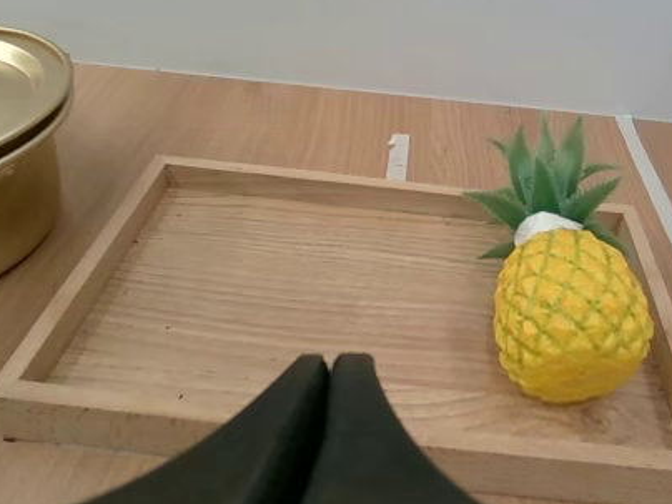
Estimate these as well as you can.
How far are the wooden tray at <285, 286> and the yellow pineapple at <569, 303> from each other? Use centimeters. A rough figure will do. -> 13
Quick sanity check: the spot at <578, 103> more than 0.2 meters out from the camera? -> yes
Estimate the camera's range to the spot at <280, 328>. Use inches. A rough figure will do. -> 11
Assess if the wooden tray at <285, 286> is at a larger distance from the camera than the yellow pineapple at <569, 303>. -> yes
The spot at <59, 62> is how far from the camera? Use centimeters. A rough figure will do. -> 33
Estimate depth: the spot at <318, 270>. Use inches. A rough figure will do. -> 12
